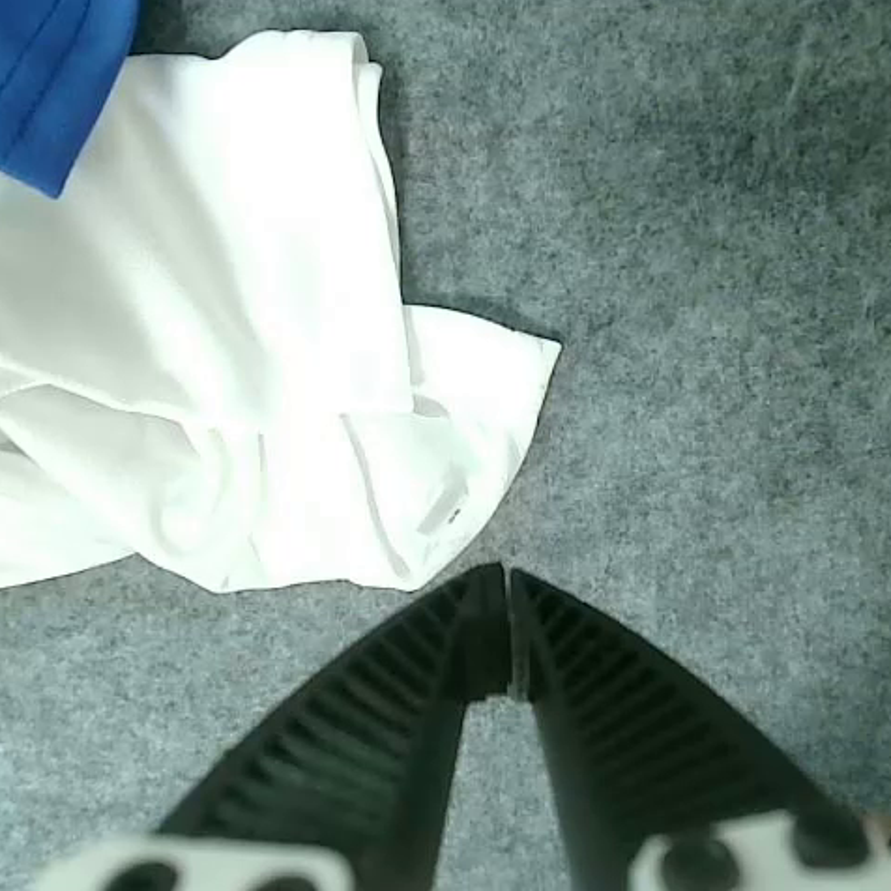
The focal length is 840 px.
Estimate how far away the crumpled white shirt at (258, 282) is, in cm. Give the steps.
Real size ~ 13.8 cm
Opposite edges: (257, 34), (261, 588)
Size in pixels = sqrt((261 - 257)**2 + (588 - 34)**2) = 554 px
Depth = focal length * real size / size in pixels = 840 * 13.8 / 554 = 20.9 cm
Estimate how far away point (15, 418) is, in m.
0.176
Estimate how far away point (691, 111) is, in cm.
20.4
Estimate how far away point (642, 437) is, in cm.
22.5
